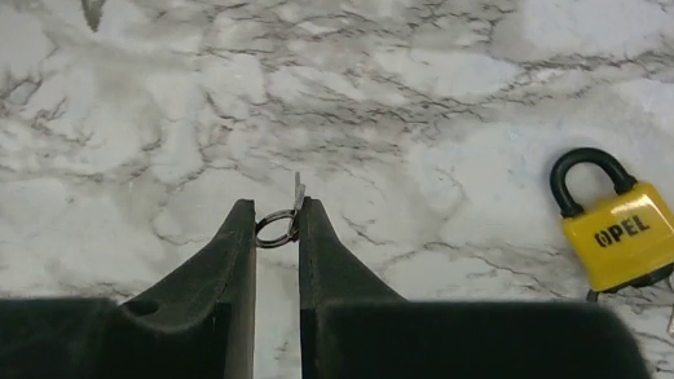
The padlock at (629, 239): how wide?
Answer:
4.4 cm wide.
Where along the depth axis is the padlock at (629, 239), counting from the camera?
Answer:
It's 22.8 cm away.
